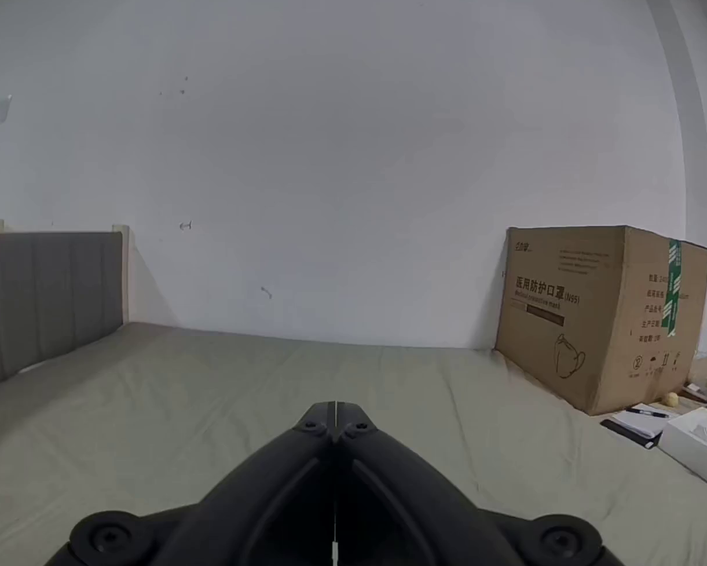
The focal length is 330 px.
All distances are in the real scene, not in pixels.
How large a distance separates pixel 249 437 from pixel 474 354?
902mm

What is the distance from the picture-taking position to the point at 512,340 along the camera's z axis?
1.150 metres

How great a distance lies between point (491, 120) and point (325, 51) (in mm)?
721

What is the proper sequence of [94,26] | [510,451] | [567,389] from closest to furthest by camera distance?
[510,451] < [567,389] < [94,26]

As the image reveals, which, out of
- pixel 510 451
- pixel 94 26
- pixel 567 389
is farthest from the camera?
pixel 94 26

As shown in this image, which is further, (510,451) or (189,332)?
(189,332)

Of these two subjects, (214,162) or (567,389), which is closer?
(567,389)

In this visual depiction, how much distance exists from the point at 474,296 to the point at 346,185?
0.655 m

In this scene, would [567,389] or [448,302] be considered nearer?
[567,389]

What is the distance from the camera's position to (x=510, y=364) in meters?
1.085

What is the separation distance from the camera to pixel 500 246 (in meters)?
1.228

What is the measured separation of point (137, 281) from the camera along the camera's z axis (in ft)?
3.698

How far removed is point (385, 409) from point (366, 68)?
46.28 inches

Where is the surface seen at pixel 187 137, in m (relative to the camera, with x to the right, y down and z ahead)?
(-0.634, -0.556, 1.073)

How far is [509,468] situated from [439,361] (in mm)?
584

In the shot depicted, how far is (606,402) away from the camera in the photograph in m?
0.684

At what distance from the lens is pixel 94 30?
93.0cm

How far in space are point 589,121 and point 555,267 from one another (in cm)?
88.0

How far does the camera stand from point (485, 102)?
1.137 meters

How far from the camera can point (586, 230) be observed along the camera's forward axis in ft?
2.555

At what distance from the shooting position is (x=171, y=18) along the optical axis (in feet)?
3.213

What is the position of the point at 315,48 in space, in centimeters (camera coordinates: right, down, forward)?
(-14.0, -91.5, 106.4)

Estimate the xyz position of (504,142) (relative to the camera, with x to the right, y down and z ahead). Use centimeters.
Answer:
(61.6, -55.9, 116.4)
